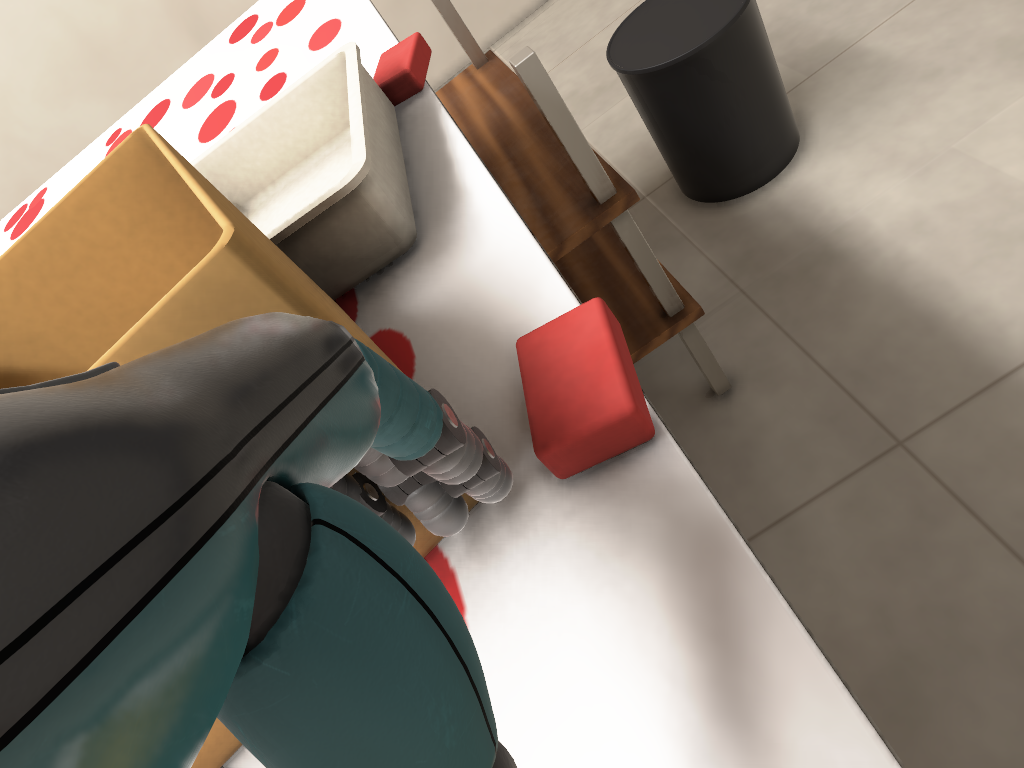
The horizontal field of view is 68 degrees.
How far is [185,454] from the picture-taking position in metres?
0.076

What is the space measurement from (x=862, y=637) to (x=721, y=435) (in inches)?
13.97

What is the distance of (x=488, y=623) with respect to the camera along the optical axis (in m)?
0.224

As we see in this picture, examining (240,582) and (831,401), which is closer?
(240,582)

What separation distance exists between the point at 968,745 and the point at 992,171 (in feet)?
2.769

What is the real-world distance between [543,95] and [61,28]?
2018 millimetres

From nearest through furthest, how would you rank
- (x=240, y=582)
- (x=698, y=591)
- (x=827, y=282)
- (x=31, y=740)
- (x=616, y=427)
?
(x=31, y=740)
(x=240, y=582)
(x=698, y=591)
(x=616, y=427)
(x=827, y=282)

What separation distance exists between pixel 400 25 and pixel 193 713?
2654mm

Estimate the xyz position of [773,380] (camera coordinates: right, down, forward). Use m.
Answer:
(0.398, -0.005, 1.155)

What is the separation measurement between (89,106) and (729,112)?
197.7cm

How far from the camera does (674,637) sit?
191 millimetres

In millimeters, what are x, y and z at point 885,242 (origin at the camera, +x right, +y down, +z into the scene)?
(588, -223, 1195)

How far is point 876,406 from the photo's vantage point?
3.412 ft

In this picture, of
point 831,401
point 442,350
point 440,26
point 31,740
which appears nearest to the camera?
point 31,740

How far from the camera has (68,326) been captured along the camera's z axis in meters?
0.331

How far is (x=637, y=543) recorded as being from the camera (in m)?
0.213

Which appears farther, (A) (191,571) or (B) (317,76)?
(B) (317,76)

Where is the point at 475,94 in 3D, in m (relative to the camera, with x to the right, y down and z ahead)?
(-0.063, -0.504, 1.321)

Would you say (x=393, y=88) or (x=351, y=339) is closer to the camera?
(x=351, y=339)

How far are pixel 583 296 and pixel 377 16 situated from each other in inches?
23.86

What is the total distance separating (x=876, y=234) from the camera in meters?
1.214

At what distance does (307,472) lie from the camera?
0.334 ft

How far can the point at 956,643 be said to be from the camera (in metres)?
0.827
